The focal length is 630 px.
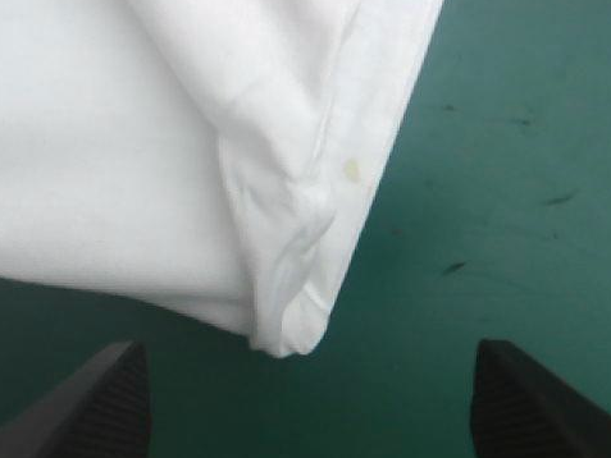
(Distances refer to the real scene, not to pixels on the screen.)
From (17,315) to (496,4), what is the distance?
0.482 feet

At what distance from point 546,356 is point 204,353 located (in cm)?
9.6

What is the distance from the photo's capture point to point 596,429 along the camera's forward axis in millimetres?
87

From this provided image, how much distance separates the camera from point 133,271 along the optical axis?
0.531ft

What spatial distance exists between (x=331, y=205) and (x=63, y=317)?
0.258 feet

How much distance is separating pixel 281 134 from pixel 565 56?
0.073 meters

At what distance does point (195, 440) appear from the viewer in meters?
0.183

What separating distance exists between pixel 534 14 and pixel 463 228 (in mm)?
56

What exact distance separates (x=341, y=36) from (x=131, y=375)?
3.64 inches

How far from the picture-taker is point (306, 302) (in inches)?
6.70

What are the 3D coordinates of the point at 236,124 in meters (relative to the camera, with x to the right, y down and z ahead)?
(-0.017, -0.025, 0.153)

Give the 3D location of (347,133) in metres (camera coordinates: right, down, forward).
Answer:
(0.011, -0.024, 0.160)

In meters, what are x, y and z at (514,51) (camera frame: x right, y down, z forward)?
(0.051, -0.044, 0.157)

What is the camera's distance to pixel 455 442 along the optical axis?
0.186 metres

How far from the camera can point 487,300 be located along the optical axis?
0.175 m

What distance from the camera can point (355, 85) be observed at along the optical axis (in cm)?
15.7

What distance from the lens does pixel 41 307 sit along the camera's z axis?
6.71 inches

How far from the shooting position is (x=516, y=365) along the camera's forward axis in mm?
106
